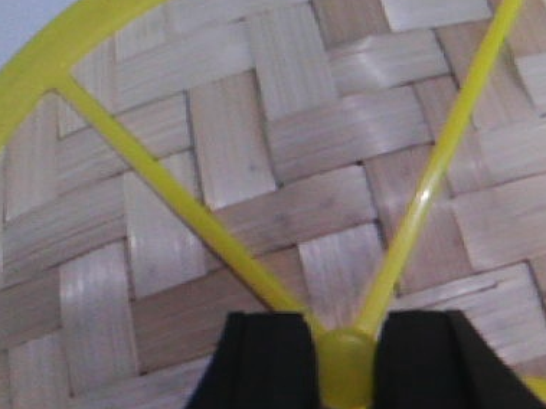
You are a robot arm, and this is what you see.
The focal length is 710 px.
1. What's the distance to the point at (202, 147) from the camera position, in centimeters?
approximately 15.6 centimeters
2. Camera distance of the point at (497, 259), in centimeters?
approximately 14.4 centimeters
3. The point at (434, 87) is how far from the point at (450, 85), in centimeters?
approximately 0.4 centimeters
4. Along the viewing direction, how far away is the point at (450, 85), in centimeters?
approximately 15.7 centimeters
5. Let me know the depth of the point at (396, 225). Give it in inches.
approximately 5.7 inches
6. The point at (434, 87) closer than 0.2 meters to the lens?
yes
